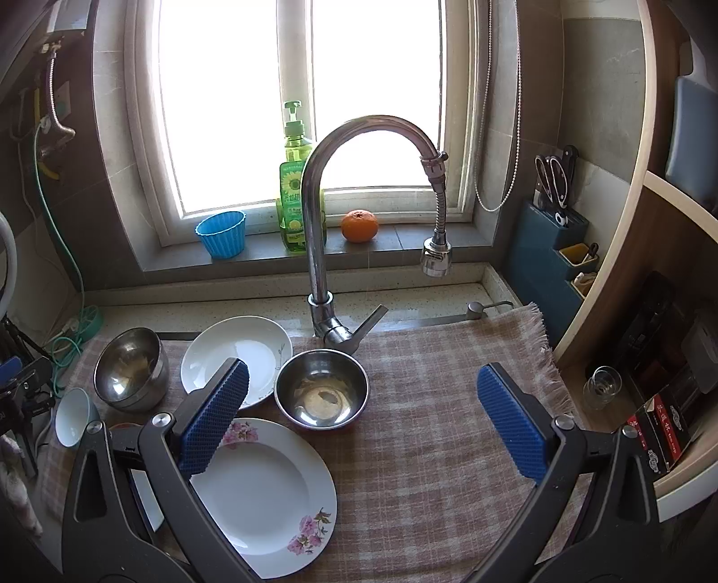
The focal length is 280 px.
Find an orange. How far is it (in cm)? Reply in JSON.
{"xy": [359, 225], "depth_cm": 52.4}
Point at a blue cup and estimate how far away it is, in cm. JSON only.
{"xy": [222, 232], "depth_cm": 47.7}
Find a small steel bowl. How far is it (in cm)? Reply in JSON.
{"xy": [321, 394], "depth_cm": 33.5}
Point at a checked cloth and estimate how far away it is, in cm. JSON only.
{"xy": [431, 403], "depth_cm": 33.7}
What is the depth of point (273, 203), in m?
0.587
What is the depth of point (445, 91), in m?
0.482
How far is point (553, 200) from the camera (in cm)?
36.9
